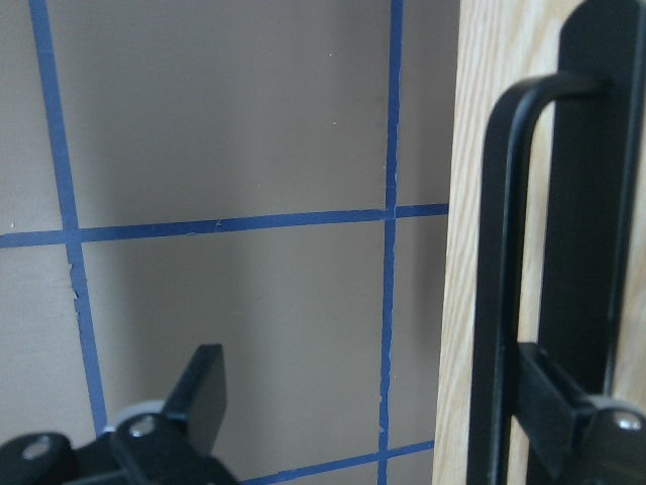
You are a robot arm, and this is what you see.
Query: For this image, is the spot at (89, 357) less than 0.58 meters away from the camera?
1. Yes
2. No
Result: 1.
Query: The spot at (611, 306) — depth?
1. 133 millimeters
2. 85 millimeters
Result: 1.
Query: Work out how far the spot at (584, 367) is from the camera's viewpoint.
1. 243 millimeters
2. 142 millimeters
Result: 2.
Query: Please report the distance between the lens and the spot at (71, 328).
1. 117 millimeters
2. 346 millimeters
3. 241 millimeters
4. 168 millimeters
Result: 2.
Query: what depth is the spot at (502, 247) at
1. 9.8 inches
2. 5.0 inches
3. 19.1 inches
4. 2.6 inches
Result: 2.
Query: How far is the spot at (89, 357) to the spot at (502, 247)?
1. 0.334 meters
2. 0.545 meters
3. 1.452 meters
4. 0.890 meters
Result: 1.
